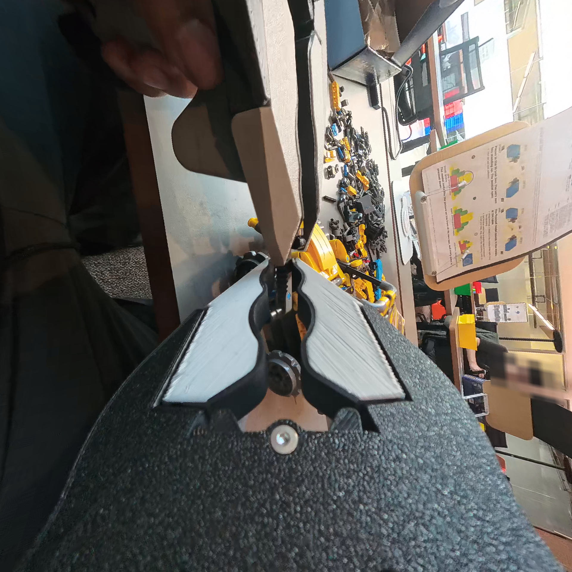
Estimate the real-world distance between the sheet @ (494, 201) and the point at (74, 305). (in centimetres) Number only. -> 74.0
300 cm — is the point at (508, 440) closer than that to the camera? -> no
The sheet @ (494, 201) — depth, in centimetres? Number only. -> 53.0
Check which of the grey toothed wheel @ (282, 372) and the point at (284, 68) is farther from the camera. -> grey toothed wheel @ (282, 372)
I want to know how far the point at (445, 35) is from the camera. (in centimetres) Number only. -> 330.8
Does the point at (329, 25) lie farther from the camera than the point at (157, 11)? -> yes
